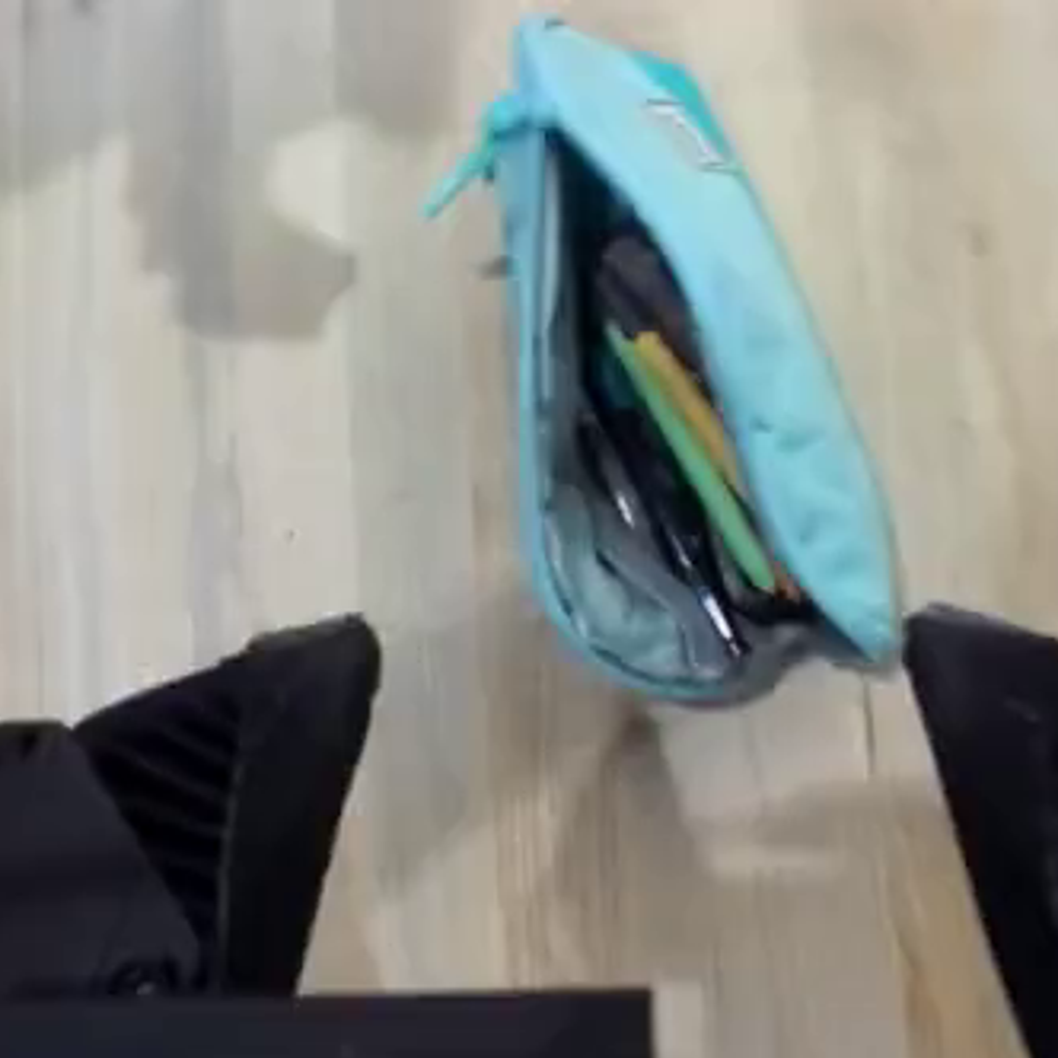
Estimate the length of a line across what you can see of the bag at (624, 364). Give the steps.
Physical size ≈ 9.1 cm
Endpoints: (518, 394), (807, 315)
Apparent size = sqrt((807 - 518)^2 + (394 - 315)^2) = 300 px
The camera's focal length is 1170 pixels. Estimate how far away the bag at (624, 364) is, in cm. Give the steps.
Depth = focal length * physical size / apparent size = 1170 * 9.1 / 300 = 35.5 cm
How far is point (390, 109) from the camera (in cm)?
45.5
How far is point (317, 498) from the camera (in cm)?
44.3
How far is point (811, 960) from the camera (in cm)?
39.4
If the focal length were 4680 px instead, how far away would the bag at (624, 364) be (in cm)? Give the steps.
Depth = focal length * physical size / apparent size = 4680 * 9.1 / 300 = 142.0 cm
